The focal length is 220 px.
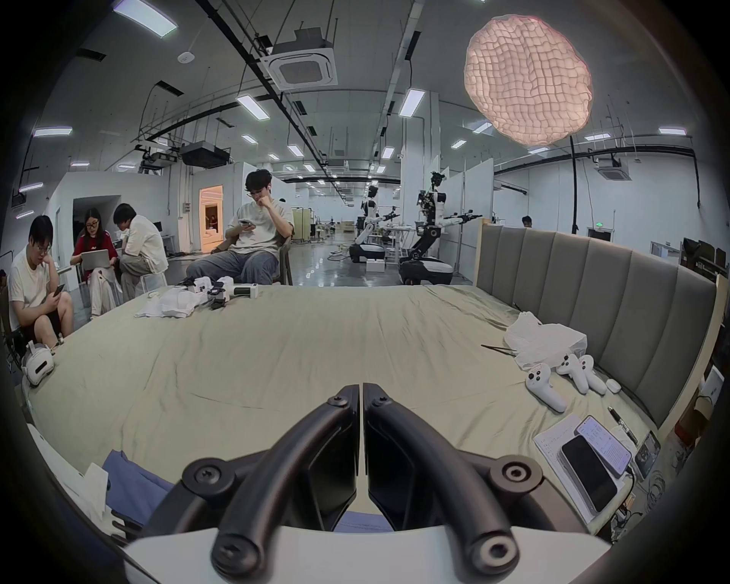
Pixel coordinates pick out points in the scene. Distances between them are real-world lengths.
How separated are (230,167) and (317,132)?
3.21m

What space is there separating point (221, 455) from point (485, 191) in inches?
125.71

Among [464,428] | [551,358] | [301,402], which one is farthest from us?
[551,358]

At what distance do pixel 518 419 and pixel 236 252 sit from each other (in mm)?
1715

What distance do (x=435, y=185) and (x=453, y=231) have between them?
1319mm

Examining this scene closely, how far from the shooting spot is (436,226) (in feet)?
8.38

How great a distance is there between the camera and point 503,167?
20.812ft

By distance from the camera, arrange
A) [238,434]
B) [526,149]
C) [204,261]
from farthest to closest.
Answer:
[526,149]
[204,261]
[238,434]

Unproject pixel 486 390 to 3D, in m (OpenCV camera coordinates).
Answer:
(0.256, 0.207, 0.380)

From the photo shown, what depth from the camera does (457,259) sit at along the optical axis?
345.3 cm

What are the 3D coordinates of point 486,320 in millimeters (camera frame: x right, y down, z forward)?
(434, 101, 697)

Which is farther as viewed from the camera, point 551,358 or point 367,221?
point 367,221

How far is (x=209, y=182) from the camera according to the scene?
5.45 metres

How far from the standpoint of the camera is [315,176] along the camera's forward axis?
685.3 centimetres

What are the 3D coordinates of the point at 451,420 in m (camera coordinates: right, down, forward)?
(0.152, 0.224, 0.318)

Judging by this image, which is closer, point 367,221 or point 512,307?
point 512,307

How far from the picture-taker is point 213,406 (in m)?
0.30

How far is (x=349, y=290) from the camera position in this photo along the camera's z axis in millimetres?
1014

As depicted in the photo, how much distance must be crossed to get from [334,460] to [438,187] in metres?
3.08

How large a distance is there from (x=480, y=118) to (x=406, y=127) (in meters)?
2.63

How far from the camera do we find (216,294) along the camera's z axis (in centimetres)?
72.6

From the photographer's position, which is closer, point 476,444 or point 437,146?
point 476,444

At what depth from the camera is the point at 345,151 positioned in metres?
6.79
